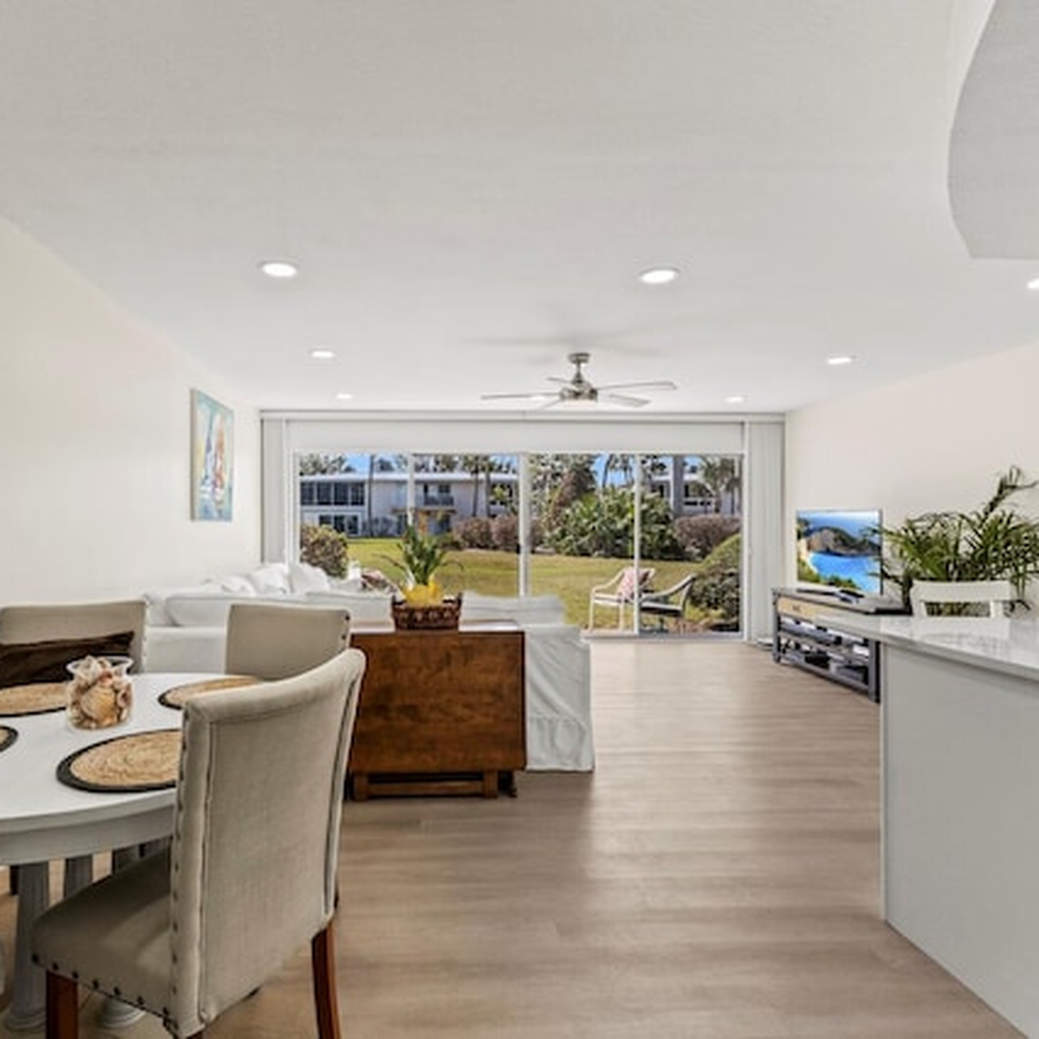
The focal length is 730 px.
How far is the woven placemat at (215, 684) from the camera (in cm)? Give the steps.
Opposite edges: (161, 705), (247, 675)
Real size: about 27.1 cm
Size in the image = sqrt((247 - 161)^2 + (705 - 675)^2) = 91 px
Depth = focal length * real size / size in the image = 730 * 27.1 / 91 = 217.4 cm
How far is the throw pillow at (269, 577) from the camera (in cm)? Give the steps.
Opposite edges: (246, 579), (290, 579)
Real size: about 34.3 cm
Size in the image = 290 - 246 = 44 px
Depth = focal length * real size / size in the image = 730 * 34.3 / 44 = 569.1 cm
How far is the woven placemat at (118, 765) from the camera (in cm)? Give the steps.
Opposite edges: (56, 771), (180, 757)
Real size: about 25.4 cm
Size in the image = sqrt((180 - 56)^2 + (771 - 757)^2) = 125 px
Depth = focal length * real size / size in the image = 730 * 25.4 / 125 = 148.3 cm
